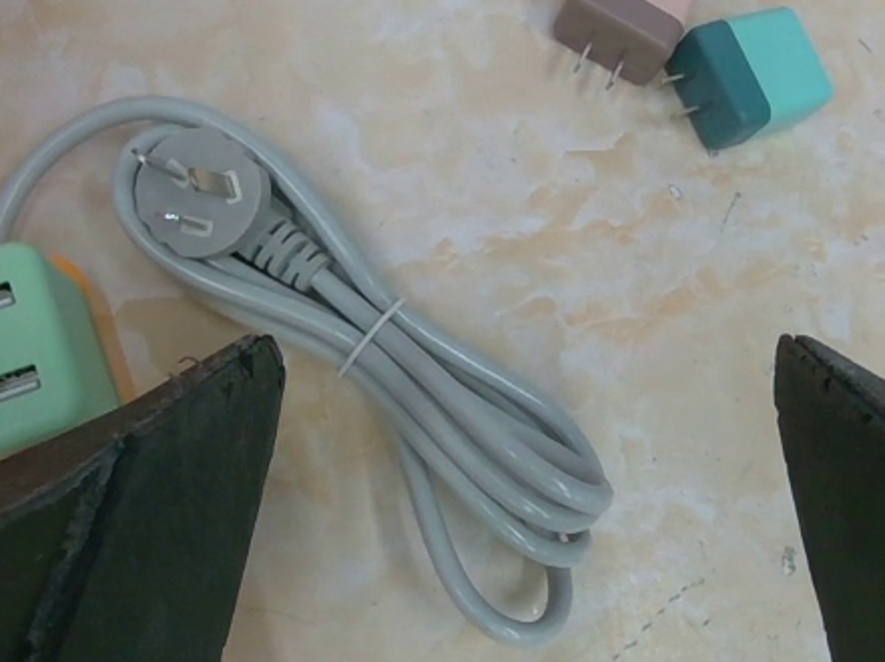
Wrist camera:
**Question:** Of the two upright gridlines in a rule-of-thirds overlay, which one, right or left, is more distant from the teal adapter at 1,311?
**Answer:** Right.

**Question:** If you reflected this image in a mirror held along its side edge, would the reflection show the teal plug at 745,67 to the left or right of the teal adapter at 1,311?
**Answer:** Left.

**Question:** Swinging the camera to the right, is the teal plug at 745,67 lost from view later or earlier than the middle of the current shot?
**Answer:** Later.

